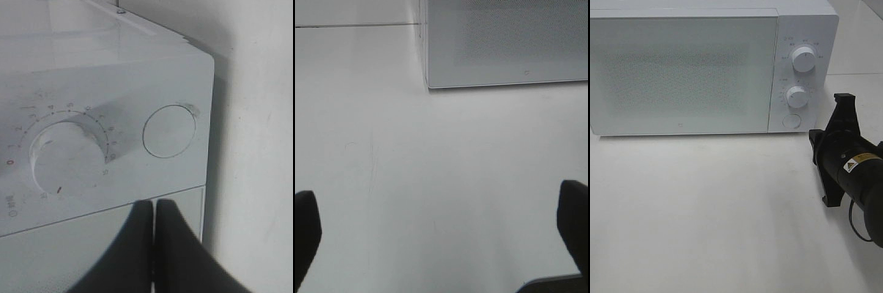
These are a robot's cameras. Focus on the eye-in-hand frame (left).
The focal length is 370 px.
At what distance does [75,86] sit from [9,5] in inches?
10.12

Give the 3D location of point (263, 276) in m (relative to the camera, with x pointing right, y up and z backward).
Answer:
(0.074, -0.082, -0.236)

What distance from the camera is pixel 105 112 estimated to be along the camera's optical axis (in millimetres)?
203

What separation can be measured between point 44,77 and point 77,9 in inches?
8.55

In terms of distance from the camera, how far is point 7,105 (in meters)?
0.18

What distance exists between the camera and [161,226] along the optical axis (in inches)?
3.91

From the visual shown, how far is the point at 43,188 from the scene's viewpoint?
0.19 meters

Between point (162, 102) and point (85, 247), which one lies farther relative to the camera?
point (85, 247)

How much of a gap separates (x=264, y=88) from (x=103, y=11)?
0.21m

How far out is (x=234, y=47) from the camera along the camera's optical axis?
222 millimetres

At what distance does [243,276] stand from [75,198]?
131mm

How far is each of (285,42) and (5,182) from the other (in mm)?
162

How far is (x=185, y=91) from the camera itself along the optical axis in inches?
8.51

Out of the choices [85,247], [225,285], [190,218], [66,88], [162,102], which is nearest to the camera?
[225,285]

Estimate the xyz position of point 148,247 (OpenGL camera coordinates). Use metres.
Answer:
(0.000, -0.024, -0.089)

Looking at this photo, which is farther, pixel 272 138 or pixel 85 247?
pixel 85 247

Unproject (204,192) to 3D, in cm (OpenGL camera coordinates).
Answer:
(4.0, -3.2, -25.8)

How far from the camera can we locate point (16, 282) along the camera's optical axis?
9.20 inches

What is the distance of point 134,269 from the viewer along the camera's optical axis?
0.08 meters

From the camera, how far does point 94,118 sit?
20.2 cm

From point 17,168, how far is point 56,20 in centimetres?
16.5

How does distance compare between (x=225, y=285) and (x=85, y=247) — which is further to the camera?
(x=85, y=247)

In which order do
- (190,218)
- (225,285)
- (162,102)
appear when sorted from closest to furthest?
(225,285)
(162,102)
(190,218)
